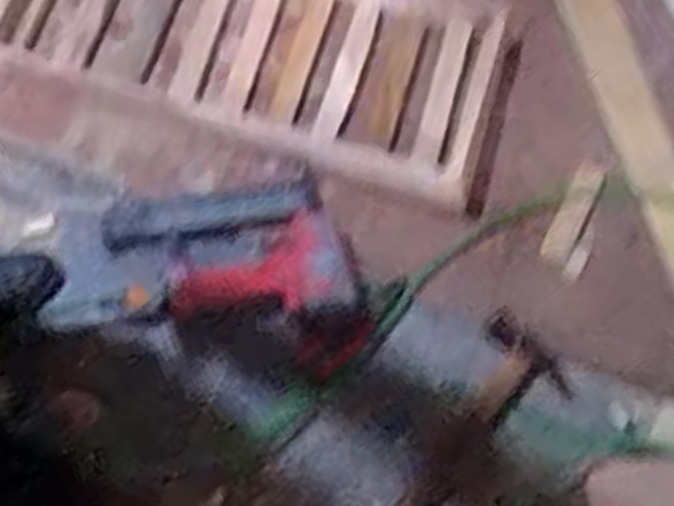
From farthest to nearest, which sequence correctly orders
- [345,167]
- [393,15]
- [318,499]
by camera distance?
[393,15], [345,167], [318,499]

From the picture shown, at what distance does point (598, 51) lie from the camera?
4.879 feet

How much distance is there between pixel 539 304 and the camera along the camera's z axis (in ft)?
4.473

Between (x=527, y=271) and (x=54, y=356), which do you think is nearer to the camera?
(x=54, y=356)

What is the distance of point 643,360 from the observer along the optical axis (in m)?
1.349

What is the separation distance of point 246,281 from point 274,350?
3.91 inches

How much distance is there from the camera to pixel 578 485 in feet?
4.044

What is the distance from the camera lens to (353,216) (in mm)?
1330

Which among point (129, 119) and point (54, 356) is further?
point (129, 119)

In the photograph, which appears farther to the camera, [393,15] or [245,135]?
[393,15]

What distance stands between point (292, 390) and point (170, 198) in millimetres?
319

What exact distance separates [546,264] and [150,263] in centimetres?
57.2

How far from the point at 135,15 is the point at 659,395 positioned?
932 mm

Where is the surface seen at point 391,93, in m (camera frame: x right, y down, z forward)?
(0.079, -0.237, 1.418)

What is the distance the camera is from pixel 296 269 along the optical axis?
1.251 meters

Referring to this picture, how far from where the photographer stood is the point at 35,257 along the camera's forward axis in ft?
4.187

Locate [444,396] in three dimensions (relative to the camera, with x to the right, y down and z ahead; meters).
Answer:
(0.143, 0.192, 1.268)

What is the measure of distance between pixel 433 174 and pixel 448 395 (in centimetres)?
31.0

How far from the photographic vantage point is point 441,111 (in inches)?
55.02

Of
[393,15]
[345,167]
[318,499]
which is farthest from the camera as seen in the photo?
[393,15]

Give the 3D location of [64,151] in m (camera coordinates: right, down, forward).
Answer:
(-0.389, -0.145, 1.324)

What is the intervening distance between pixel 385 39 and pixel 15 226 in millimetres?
624

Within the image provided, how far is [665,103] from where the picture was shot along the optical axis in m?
1.428
